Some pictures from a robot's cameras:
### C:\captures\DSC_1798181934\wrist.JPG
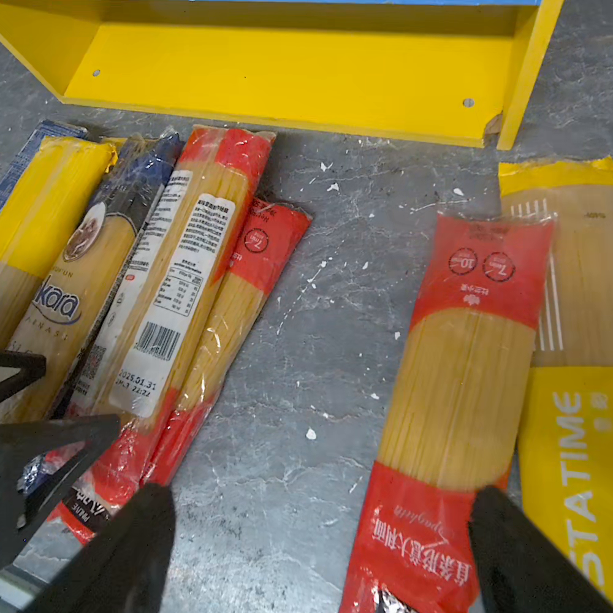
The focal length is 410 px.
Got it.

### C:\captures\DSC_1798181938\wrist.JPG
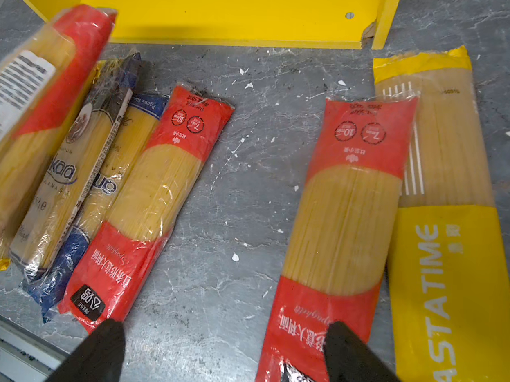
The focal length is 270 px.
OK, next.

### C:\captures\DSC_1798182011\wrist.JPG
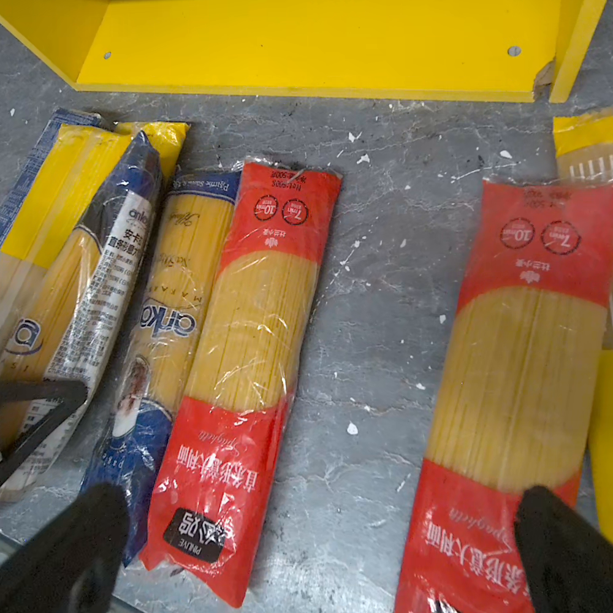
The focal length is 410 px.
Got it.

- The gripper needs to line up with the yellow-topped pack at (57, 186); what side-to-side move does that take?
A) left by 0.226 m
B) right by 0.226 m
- A
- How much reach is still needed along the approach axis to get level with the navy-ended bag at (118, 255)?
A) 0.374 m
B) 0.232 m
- B
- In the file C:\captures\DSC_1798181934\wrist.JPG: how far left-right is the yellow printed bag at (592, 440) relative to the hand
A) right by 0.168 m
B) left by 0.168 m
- A
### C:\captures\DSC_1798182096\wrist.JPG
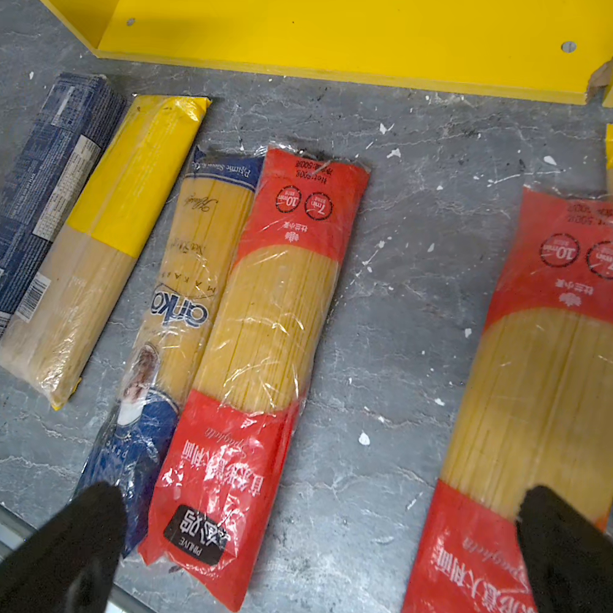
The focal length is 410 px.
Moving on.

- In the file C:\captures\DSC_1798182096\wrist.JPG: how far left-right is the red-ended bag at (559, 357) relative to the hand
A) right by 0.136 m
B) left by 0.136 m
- A
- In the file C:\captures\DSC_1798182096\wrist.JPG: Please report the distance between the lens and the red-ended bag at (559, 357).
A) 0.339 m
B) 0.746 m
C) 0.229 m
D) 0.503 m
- C
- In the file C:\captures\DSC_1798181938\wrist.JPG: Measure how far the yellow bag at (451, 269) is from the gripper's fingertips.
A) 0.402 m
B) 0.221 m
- B
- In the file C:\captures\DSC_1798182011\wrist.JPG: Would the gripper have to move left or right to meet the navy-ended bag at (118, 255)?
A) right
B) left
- B
